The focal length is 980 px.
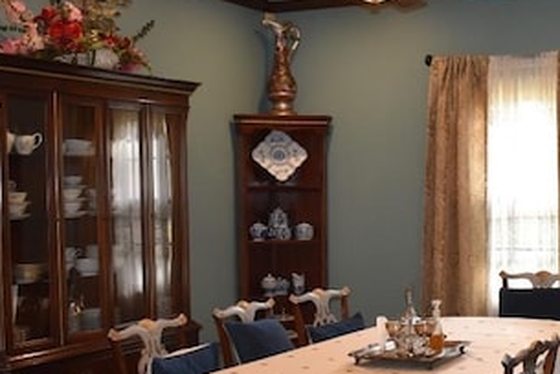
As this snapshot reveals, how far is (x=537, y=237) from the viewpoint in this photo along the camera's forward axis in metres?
6.08

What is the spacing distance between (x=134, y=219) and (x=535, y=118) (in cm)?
258

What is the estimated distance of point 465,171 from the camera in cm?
625

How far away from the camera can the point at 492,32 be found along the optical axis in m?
6.27

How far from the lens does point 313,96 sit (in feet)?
22.7

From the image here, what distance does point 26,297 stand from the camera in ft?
15.1

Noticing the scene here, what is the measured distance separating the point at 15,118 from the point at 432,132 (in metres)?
2.81

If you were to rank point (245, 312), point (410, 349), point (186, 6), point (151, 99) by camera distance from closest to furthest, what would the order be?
point (410, 349) → point (245, 312) → point (151, 99) → point (186, 6)

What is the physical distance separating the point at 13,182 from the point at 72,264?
0.50 meters

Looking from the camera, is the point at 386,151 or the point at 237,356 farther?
the point at 386,151

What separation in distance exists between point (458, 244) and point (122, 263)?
2.27 meters

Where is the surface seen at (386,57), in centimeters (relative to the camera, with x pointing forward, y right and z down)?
(664, 72, -87)

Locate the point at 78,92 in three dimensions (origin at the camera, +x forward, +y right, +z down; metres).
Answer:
(4.82, -0.94, -0.44)

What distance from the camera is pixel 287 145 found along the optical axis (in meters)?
6.69

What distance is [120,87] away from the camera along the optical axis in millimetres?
5038

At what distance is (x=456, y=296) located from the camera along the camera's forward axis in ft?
20.6

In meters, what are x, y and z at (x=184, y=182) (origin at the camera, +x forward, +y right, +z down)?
(5.49, -0.52, -0.02)

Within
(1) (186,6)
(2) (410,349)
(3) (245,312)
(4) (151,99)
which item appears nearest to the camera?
(2) (410,349)

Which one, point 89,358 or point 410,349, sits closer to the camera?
point 410,349

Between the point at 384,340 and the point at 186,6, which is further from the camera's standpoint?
the point at 186,6

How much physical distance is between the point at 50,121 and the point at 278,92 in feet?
7.33

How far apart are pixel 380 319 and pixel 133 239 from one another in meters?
1.56

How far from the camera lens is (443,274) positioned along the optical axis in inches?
247
